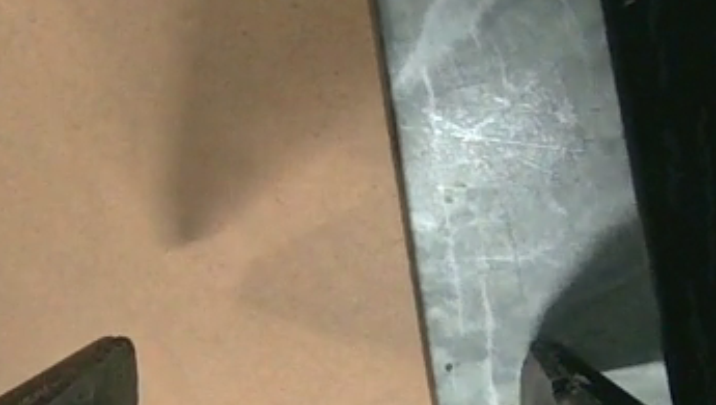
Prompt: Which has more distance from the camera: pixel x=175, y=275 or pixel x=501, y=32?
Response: Pixel x=175, y=275 is the farther one.

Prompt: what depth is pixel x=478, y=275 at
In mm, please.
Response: Its depth is about 142 mm.

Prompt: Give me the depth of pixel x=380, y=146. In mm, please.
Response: 132 mm, roughly.

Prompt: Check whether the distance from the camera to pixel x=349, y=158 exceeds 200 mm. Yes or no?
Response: no

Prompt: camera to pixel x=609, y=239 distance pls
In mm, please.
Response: About 130 mm from the camera.

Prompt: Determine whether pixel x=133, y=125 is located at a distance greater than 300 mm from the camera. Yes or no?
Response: no

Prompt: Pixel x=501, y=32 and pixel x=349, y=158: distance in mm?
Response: It comes to 32 mm.

